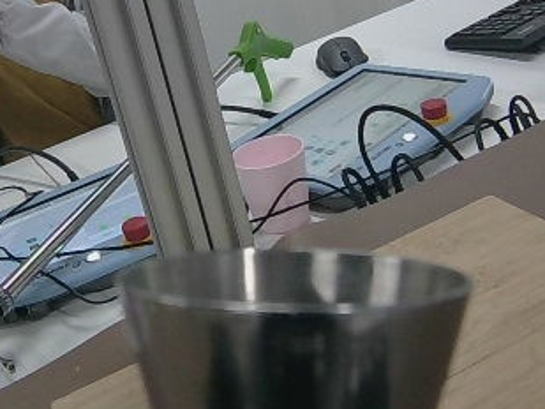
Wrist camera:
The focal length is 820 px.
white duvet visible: false
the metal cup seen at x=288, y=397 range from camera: 17.2cm
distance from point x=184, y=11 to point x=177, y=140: 8.1cm
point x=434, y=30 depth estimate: 128.8cm
